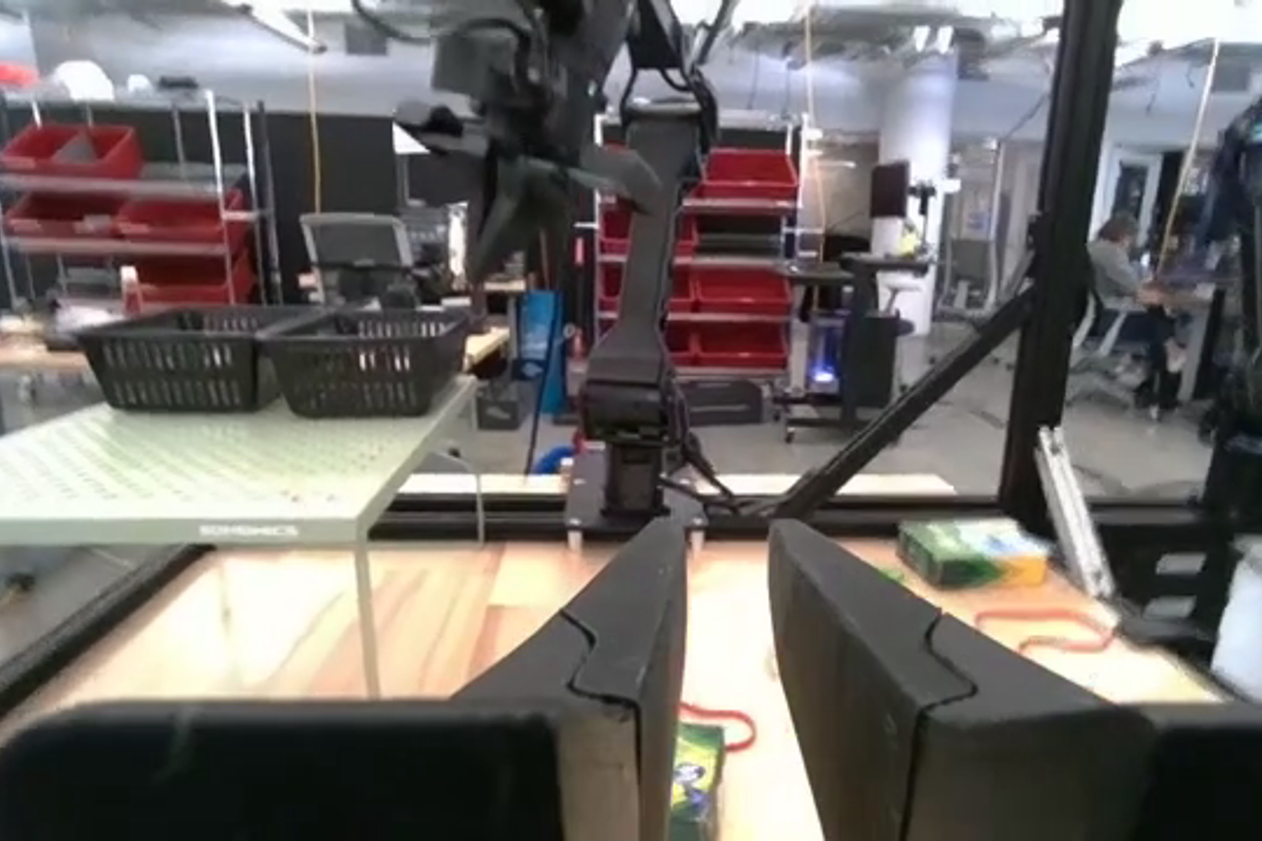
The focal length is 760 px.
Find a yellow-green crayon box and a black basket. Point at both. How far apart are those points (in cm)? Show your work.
Yellow-green crayon box: at (964, 552), depth ~ 60.9 cm
Black basket: at (365, 363), depth ~ 46.4 cm
Gap in the image plane ~ 44.8 cm
Depth gap = 60.9 - 46.4 = 14.5 cm
Straight-line distance = sqrt(gap in the image plane**2 + depth gap**2) = sqrt(44.8**2 + 14.5**2) = 47.1 cm
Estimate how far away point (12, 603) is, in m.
2.063
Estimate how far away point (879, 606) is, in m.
0.076
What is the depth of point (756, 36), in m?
4.232
